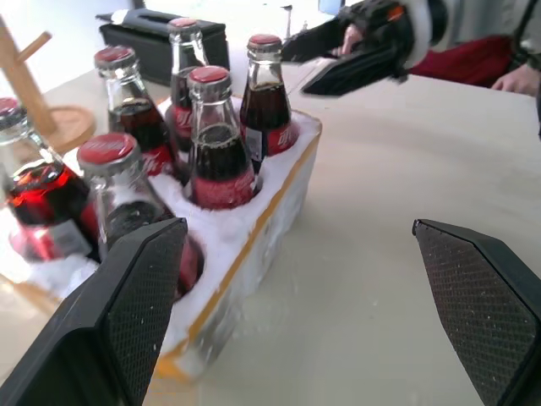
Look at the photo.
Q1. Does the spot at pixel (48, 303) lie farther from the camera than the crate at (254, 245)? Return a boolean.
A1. false

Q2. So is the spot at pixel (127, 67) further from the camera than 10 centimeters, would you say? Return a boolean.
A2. true

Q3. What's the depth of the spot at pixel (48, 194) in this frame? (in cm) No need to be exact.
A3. 20

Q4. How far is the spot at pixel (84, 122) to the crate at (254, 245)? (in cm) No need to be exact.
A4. 40

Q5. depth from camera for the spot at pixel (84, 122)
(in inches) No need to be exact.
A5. 20

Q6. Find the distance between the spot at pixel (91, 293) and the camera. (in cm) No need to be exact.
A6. 6

